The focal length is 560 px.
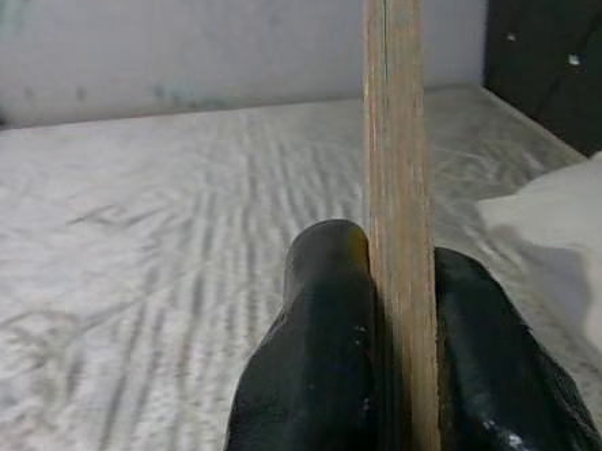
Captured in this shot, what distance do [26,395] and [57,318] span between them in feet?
0.437

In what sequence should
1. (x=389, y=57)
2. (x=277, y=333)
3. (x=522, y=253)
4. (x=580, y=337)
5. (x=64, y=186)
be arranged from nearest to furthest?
(x=277, y=333) → (x=389, y=57) → (x=580, y=337) → (x=522, y=253) → (x=64, y=186)

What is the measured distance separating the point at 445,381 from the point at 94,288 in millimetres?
781

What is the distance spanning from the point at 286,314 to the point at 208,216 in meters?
0.871

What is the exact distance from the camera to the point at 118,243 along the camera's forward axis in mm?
881

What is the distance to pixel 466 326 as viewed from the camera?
6.9cm

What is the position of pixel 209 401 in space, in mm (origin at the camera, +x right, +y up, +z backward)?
(-94, -182, -583)

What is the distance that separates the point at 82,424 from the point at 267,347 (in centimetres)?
57.8

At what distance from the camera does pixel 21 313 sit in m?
0.750

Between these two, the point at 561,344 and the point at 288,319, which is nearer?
the point at 288,319

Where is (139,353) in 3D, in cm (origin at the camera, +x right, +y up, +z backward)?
(-18.7, -14.8, -65.7)

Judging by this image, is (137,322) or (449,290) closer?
(449,290)

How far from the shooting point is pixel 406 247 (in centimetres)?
8.1

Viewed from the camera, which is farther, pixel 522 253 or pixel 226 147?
pixel 226 147

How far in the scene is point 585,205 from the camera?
61.5cm

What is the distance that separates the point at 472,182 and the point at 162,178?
1.899 ft

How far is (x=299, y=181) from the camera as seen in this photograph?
1.027m

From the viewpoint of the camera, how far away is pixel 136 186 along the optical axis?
1056mm

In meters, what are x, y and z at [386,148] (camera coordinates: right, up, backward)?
(0.014, 0.013, -0.091)

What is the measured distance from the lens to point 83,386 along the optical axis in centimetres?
62.0

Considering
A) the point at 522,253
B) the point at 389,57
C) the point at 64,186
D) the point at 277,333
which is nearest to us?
the point at 277,333

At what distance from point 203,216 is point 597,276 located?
61.2 centimetres

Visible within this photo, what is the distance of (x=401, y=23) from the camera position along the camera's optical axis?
0.327 feet
